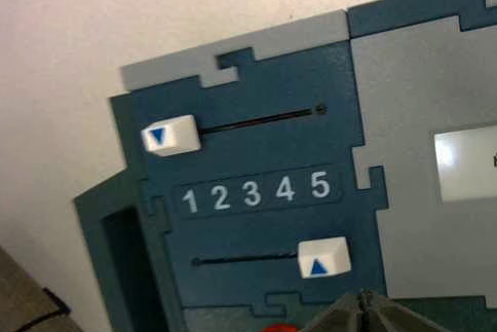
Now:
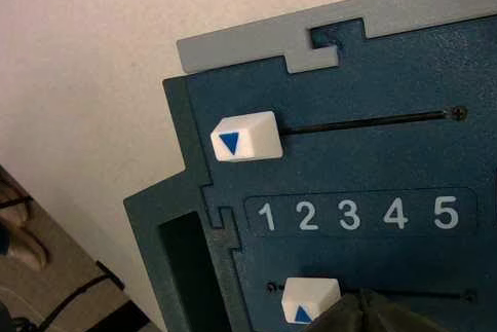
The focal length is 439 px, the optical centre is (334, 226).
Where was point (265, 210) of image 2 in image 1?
[189, 195]
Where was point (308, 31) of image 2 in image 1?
[216, 57]
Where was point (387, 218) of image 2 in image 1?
[279, 193]
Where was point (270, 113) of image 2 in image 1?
[190, 116]
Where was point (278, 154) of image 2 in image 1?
[196, 147]
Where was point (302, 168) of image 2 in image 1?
[215, 158]
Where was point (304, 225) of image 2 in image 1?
[218, 205]
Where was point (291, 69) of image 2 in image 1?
[204, 85]
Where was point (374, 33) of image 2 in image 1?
[260, 57]
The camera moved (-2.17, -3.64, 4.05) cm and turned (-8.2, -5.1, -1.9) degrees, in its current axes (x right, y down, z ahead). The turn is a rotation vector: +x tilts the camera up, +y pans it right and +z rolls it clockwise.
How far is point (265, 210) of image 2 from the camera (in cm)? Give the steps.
Match in image 1: (189, 195)
Lens distortion: small
With the camera's turn undone = (189, 195) rotated by (8.2, 5.1, 1.9) degrees = (231, 128)
Shift in y = 128 − 210 = -82 px
Pixels from centre = 128 − 226 = -98 px
Depth = (focal length × move down − pixels from centre × move ahead) / shift = (439 × (-3.64) − (-98) × 4.05) / (-82) = (-1597.96 − (-396.9)) / (-82) = -1201.06 / (-82) = 14.6 cm
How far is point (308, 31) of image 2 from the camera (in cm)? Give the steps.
Match in image 1: (216, 57)
Lens distortion: small
With the camera's turn undone = (216, 57) rotated by (8.2, 5.1, 1.9) degrees = (257, -19)
Shift in x = 257 − 308 = -51 px
Pixels from centre = 257 − 334 = -77 px
Depth = (focal length × move right − pixels from centre × move ahead) / shift = (439 × (-2.17) − (-77) × 4.05) / (-51) = (-952.63 − (-311.85)) / (-51) = -640.78 / (-51) = 12.6 cm
